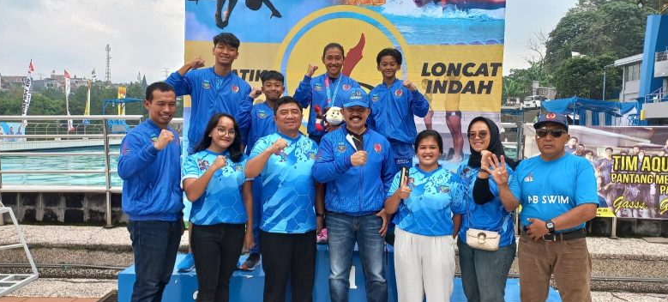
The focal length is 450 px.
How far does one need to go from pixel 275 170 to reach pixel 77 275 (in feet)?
11.6

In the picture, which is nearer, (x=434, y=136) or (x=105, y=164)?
(x=434, y=136)

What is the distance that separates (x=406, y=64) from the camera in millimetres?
5370

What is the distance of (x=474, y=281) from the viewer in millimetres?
2779

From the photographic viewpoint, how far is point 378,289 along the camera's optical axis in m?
2.88

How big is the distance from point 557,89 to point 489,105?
43.4 m

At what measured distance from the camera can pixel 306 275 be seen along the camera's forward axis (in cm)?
284

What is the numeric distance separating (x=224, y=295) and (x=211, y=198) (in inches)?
25.0

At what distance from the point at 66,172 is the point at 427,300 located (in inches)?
192

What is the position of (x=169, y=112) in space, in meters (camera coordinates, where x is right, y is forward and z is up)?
(-1.02, 2.77, 0.24)

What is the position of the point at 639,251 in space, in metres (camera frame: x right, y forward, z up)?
(3.29, 4.86, -1.09)

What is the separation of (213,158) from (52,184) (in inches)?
171

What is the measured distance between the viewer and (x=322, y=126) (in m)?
3.40

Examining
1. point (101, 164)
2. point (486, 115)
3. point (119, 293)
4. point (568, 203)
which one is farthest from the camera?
point (101, 164)

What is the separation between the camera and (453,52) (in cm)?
528

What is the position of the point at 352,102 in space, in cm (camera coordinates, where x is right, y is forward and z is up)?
(12, 282, 30)

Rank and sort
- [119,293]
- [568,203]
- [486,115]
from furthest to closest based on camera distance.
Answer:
[486,115] → [119,293] → [568,203]

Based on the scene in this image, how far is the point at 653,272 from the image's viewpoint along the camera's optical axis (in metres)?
4.84

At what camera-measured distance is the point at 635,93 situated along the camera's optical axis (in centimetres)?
3412

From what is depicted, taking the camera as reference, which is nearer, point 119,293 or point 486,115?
point 119,293

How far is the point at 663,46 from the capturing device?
28.4 metres

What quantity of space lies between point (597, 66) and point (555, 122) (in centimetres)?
4537

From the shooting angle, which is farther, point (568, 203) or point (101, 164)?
point (101, 164)
